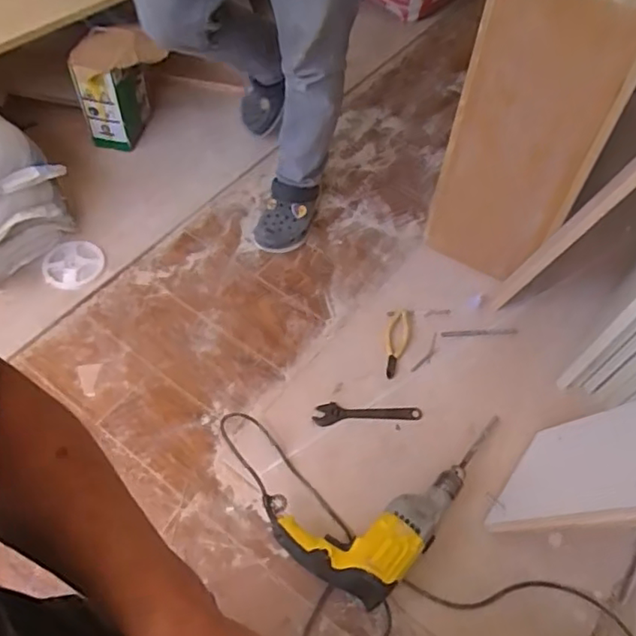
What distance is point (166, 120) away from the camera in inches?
55.72

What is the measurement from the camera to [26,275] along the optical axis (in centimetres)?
121.4

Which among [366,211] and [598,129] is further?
[366,211]

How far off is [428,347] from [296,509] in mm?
405

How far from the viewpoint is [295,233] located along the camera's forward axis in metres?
1.29

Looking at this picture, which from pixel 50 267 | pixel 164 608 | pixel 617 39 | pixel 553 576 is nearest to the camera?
pixel 164 608

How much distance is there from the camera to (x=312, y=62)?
0.99 meters

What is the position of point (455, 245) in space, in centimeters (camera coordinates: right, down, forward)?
(28.9, -15.3, 126.2)

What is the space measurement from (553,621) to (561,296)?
64.1 centimetres

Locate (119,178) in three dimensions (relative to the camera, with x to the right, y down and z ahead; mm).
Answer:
(-472, -333, 1428)

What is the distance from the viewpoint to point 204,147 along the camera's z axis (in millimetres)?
1431

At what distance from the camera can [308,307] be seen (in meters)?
1.24

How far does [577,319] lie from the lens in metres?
1.24

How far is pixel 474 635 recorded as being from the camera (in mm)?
896

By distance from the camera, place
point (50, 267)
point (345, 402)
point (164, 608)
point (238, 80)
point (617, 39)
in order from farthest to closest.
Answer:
point (238, 80)
point (50, 267)
point (345, 402)
point (617, 39)
point (164, 608)

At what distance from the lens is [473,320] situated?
120.3cm

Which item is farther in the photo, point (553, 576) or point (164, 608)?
point (553, 576)

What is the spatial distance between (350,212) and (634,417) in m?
0.73

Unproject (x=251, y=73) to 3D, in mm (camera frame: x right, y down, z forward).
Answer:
(-136, -503, 1233)

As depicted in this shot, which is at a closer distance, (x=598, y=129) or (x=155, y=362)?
(x=598, y=129)

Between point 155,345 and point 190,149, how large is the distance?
0.53 metres

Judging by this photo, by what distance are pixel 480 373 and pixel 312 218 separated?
0.49 metres

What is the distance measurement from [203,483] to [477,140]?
774 mm
